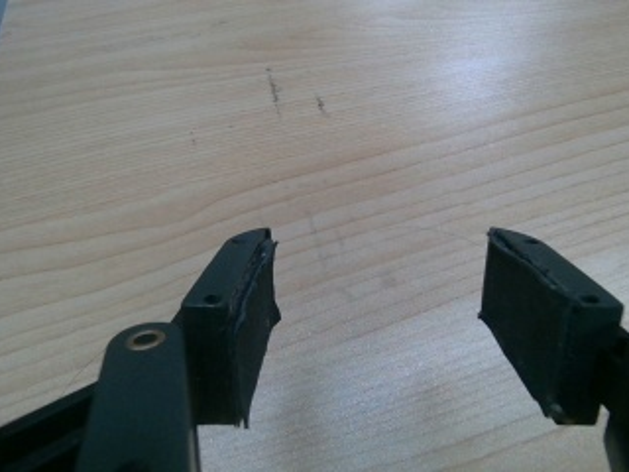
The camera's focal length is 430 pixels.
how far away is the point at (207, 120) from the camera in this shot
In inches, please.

8in

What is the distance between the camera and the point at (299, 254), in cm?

16cm

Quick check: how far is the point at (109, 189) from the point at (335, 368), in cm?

13cm

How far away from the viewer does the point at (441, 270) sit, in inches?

6in

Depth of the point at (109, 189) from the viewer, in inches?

7in

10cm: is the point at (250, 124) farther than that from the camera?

yes

